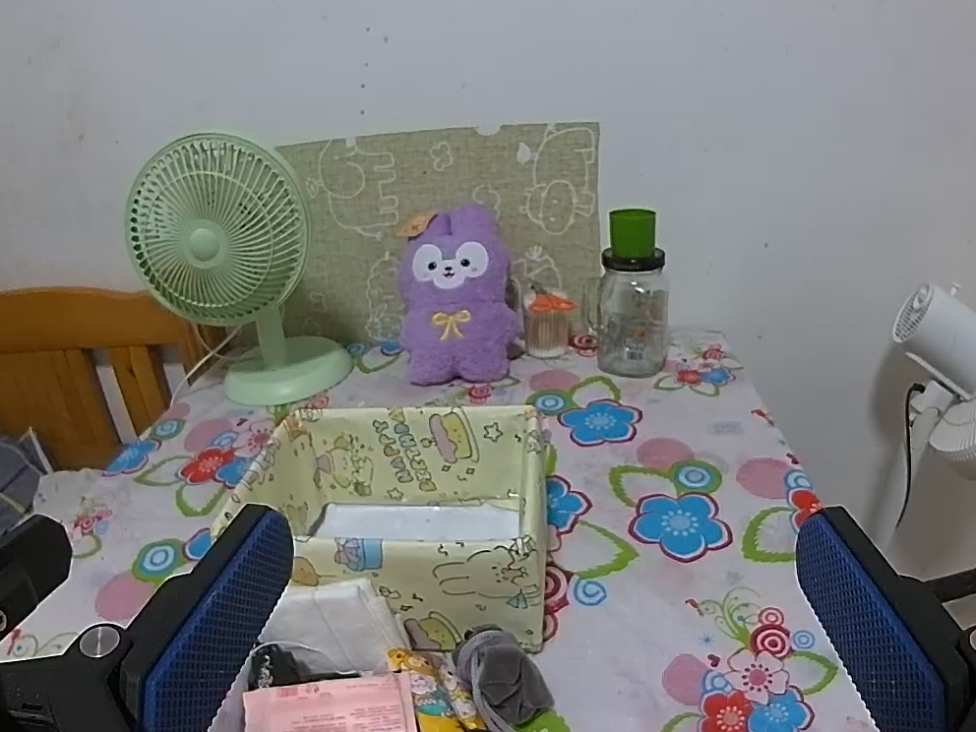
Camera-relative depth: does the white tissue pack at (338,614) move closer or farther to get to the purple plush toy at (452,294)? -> farther
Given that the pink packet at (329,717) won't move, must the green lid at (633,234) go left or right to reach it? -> left
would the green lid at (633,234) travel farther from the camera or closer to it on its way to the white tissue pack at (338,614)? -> closer
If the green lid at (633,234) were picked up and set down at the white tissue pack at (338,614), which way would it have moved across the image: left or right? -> left
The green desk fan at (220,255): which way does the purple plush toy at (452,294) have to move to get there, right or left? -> left
